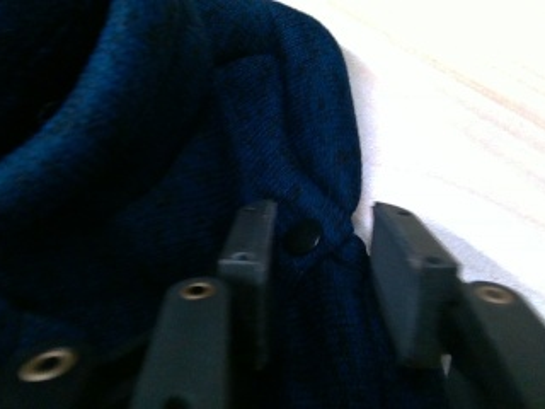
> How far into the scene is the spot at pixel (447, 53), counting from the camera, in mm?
132 mm
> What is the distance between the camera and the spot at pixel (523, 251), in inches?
4.1 in
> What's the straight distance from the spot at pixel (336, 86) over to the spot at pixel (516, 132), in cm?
6.1 cm
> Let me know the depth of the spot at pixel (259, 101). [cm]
12.1 cm
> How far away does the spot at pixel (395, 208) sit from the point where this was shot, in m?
0.098 m
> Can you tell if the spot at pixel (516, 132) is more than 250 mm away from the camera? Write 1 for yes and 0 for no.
0
